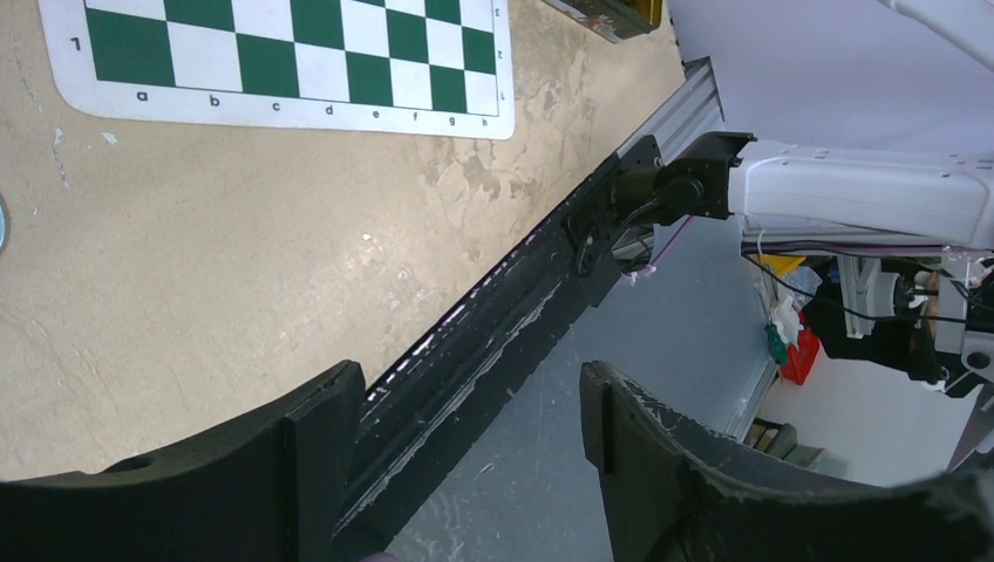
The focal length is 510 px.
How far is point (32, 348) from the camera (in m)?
0.26
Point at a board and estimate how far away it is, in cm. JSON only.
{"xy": [360, 64], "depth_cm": 37.5}
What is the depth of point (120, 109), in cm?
28.1
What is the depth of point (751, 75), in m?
0.69
